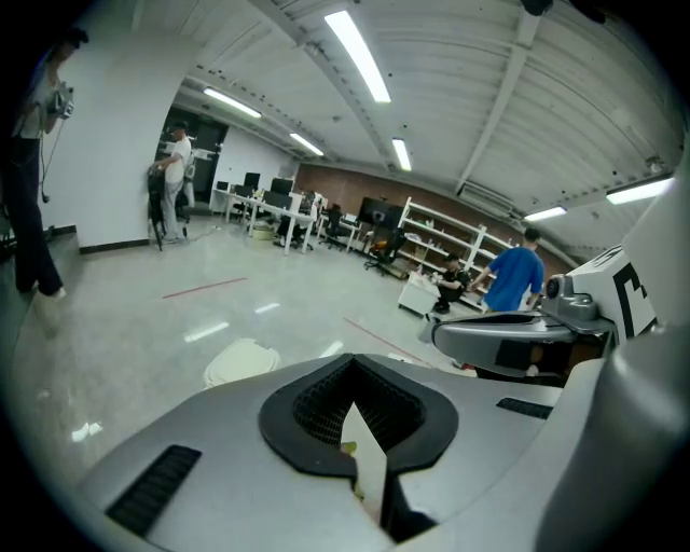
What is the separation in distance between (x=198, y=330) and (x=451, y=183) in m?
5.33

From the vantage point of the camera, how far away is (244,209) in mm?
3958

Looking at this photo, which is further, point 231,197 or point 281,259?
point 231,197

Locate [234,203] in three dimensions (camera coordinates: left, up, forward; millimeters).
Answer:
(3383, 2184, 4096)

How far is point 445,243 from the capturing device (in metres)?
3.94

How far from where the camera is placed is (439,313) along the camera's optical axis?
2719 mm

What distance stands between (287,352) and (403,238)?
3.14 meters

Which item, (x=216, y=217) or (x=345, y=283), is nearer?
(x=345, y=283)

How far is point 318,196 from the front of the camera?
11.104ft

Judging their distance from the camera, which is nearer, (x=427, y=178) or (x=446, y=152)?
(x=446, y=152)

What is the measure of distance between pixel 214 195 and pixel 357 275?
15.648 ft

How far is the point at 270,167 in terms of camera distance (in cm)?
475.4

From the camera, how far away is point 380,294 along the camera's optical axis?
249.3 cm

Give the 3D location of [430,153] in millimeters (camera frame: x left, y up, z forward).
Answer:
(-1717, 2532, 2697)

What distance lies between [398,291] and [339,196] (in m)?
3.93

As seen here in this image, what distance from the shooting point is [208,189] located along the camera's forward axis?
3569mm

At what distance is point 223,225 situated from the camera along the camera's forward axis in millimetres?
3225
